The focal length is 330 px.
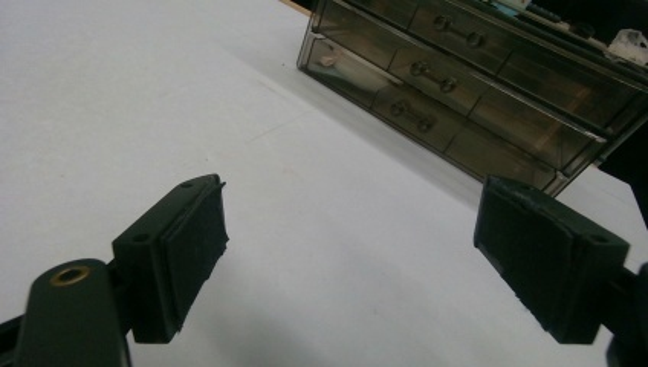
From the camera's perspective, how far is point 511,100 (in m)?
0.22

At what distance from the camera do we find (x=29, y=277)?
110 mm

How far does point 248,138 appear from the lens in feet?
0.68

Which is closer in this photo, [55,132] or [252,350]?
[252,350]

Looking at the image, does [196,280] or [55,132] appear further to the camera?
[55,132]

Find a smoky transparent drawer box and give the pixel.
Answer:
(457, 84)

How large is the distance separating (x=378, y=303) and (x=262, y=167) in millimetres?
96

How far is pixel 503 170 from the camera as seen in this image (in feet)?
0.80

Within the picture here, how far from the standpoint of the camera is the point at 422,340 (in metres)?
0.14

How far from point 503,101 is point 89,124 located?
25.3 cm

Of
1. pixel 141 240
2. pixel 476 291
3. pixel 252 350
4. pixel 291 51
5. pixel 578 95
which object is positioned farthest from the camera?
pixel 291 51

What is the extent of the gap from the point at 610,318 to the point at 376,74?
0.23 metres

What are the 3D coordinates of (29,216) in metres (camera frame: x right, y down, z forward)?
(-0.112, 0.012, 0.126)

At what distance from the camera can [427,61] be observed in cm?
24.3

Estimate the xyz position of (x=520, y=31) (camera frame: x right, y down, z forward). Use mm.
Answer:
(125, -97, 207)

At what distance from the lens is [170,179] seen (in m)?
0.16

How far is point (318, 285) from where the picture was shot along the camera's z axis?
5.70 inches

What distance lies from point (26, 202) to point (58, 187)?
0.48 inches
